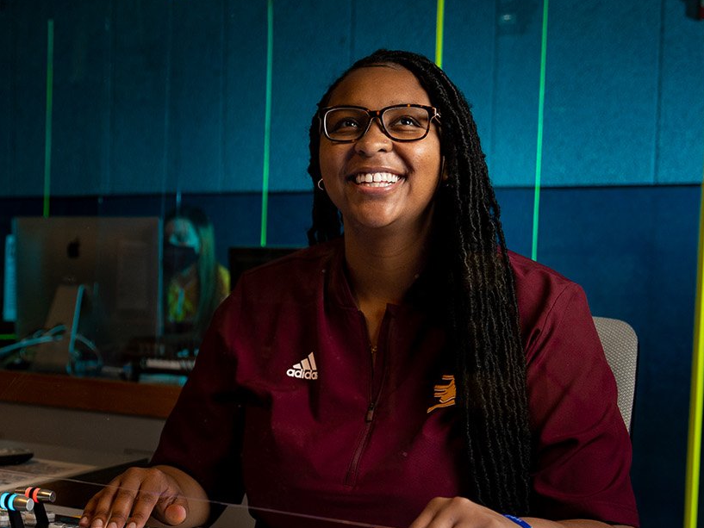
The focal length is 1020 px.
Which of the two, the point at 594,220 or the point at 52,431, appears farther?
the point at 594,220

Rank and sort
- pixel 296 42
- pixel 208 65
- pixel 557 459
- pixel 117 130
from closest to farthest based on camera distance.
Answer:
pixel 557 459 < pixel 296 42 < pixel 208 65 < pixel 117 130

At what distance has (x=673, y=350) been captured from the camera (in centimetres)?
321

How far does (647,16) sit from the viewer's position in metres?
2.30

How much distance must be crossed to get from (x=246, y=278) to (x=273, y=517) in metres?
0.40

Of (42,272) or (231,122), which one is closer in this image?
(42,272)

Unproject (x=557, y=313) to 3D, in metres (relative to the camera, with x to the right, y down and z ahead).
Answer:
(0.23, 0.06, 1.16)

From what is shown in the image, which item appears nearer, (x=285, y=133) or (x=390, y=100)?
(x=390, y=100)

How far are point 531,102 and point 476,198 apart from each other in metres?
1.16

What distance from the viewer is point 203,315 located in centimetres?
321

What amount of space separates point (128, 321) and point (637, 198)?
5.46ft

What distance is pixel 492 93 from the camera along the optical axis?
5.75 ft

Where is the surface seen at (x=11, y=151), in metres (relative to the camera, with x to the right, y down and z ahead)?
(-0.55, -0.18, 1.64)

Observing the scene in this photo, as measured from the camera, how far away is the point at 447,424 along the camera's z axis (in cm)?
113

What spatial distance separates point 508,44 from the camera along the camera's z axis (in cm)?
186

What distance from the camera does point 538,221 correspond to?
3.37 metres

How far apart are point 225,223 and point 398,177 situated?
2.32 metres

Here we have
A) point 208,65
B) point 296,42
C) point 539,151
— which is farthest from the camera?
point 208,65

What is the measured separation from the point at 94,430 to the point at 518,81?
1.15 metres

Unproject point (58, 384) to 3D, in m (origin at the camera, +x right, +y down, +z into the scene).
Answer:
(-0.41, 0.17, 1.38)

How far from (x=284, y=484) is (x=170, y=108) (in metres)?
2.56

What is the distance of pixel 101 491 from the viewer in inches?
40.4

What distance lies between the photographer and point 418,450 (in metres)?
1.13
